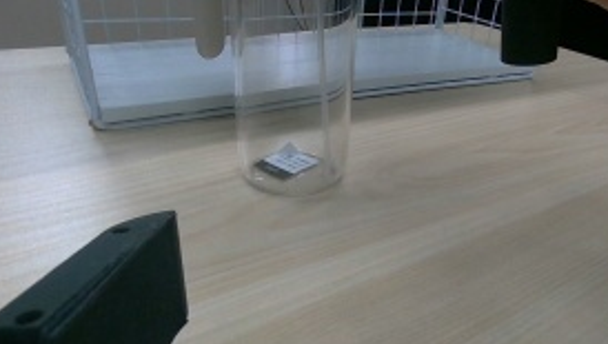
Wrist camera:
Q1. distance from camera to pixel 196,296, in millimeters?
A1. The distance between the lens and pixel 196,296 is 189mm.

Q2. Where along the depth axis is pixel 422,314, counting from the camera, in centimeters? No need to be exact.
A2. The distance between the lens and pixel 422,314 is 18cm.

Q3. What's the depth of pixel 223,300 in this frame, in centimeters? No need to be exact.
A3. The camera sees pixel 223,300 at a depth of 19cm.

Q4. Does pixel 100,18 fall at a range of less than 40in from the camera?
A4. no

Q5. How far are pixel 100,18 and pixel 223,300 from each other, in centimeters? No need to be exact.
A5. The real-world distance between pixel 100,18 and pixel 223,300 is approximately 147cm.

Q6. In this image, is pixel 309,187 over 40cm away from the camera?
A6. no

